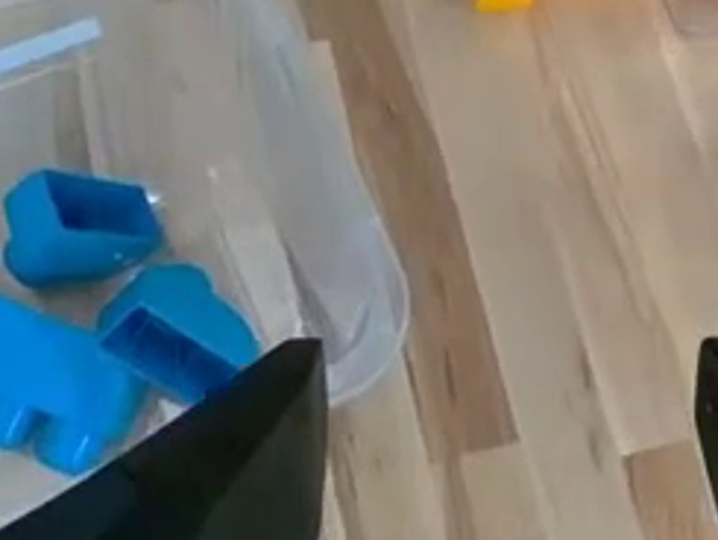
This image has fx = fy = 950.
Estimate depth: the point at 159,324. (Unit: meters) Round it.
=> About 0.40 m.
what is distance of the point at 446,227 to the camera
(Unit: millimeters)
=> Close to 484 mm.
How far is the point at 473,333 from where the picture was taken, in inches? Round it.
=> 18 in or so.
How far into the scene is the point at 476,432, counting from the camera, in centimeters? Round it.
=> Looks like 45 cm.
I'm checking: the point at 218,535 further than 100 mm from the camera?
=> No
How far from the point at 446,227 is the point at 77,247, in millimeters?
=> My estimate is 177 mm.
